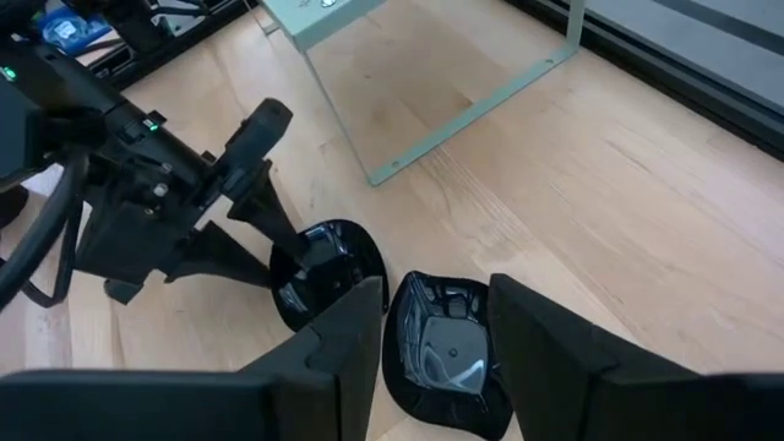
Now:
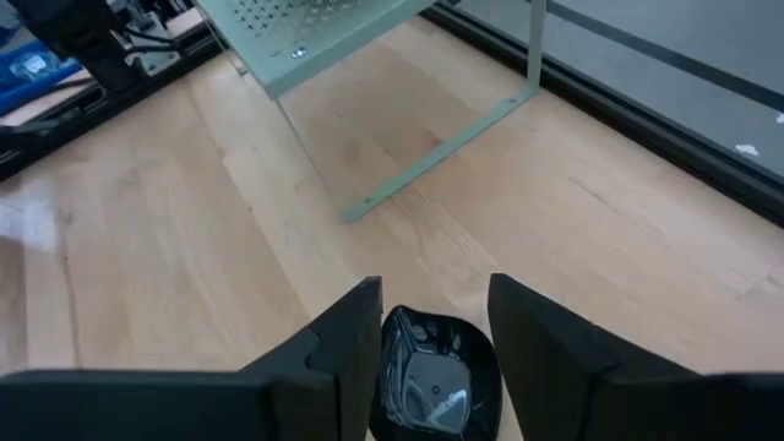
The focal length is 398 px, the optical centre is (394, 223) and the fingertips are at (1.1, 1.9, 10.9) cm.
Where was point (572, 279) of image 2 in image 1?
[607, 248]
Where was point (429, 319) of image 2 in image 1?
[449, 283]
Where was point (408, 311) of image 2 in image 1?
[424, 277]
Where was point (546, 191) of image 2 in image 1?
[583, 156]
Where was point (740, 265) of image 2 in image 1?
out of view
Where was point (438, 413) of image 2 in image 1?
[455, 375]
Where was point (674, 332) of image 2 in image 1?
[716, 307]
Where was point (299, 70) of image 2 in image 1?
[328, 19]
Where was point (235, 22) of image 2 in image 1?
out of view
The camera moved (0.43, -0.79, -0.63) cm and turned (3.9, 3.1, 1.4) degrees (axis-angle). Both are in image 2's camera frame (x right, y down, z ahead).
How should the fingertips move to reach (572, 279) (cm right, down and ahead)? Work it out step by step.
Same point in image 1: (607, 248)
Lens distortion: small
With the camera's turn undone = (607, 248) rotated by (-3.9, -3.1, -1.4) degrees = (582, 269)
Parallax in x = 582 - 572 = 10 px
Pixels from centre = 582 - 394 = 188 px
Depth = (focal length · move right - pixels from centre · move ahead) / parallax = (398 · 0.43 - 188 · (-0.63)) / 10 = (171.14 - (-118.44)) / 10 = 289.58 / 10 = 29.0 cm
Right of the camera = (x - centre x) · depth / focal length = (572 - 394) · 29.0 / 398 = 13.0 cm
Down from the camera = (y - centre y) · depth / focal length = (279 - 223) · 29.0 / 398 = 4.1 cm
Offset = (right, down, depth) - fingertips = (13.0, 4.1, 29.0) - (1.1, 1.9, 10.9) = (11.9, 2.2, 18.1) cm
Is that point where the fingertips would close? no
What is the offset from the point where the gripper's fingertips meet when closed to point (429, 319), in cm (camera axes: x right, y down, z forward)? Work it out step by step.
Same point in image 1: (449, 283)
Lens distortion: small, but there's too little parallax to triangulate reliably
Estimated depth ≈ 26.6 cm
Right of the camera = (x - centre x) · depth / focal length = (429 - 394) · 26.6 / 398 = 2.3 cm
Down from the camera = (y - centre y) · depth / focal length = (319 - 223) · 26.6 / 398 = 6.4 cm
Offset = (right, down, depth) - fingertips = (2.3, 6.4, 26.6) - (1.1, 1.9, 10.9) = (1.2, 4.5, 15.7) cm
Is that point where the fingertips would close? no
